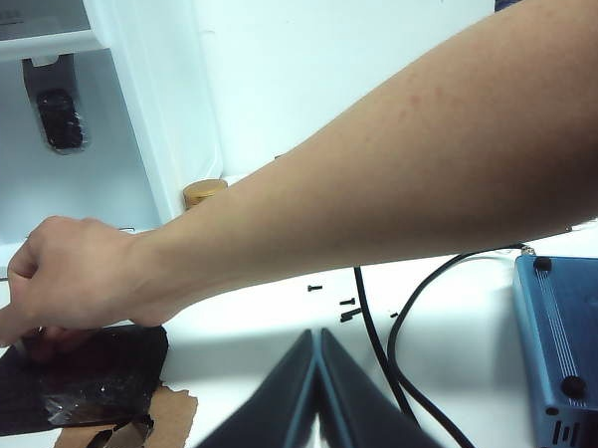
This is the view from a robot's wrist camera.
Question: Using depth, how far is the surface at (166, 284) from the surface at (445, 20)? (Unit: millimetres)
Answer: Somewhere around 525 mm.

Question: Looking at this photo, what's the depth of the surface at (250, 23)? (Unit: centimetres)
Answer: Around 58.4 cm.

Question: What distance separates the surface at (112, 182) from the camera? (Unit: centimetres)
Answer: Estimated at 46.3 cm.

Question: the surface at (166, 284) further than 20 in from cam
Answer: no

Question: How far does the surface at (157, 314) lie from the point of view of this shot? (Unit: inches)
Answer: About 9.8 in.

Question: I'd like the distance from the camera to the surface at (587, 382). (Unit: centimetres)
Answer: Close to 21.9 cm.

